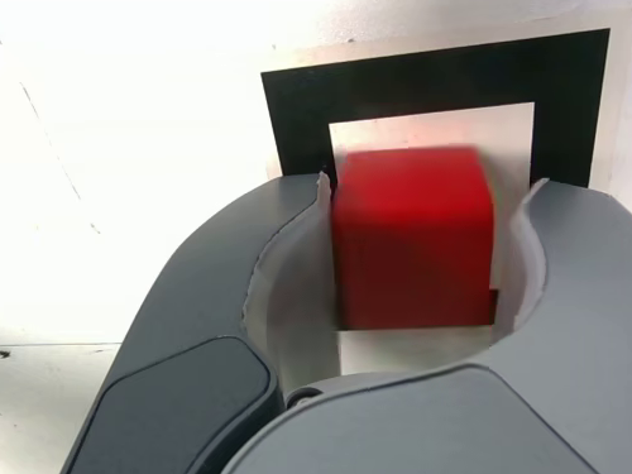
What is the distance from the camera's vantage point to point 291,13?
136mm

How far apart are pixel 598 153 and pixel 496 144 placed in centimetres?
3.1

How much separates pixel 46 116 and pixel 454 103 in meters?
0.133

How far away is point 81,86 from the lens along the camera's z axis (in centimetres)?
15.7

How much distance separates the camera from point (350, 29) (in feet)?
0.449

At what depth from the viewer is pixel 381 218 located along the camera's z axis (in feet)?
0.388

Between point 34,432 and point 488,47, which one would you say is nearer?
point 488,47

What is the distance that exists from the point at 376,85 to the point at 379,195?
39 millimetres

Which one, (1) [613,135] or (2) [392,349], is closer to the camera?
(1) [613,135]

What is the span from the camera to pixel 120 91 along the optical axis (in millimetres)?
156

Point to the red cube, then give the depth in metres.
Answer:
(415, 237), 0.117 metres

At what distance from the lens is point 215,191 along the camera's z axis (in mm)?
172

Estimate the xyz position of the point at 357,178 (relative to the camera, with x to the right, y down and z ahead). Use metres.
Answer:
(0.011, -0.016, 0.136)

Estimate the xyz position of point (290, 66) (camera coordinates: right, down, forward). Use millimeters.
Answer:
(-8, -51, 145)

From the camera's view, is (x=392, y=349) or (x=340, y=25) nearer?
(x=340, y=25)

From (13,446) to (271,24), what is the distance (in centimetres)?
28.2

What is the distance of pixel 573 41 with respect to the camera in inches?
5.16

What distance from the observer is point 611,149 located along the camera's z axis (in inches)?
5.75
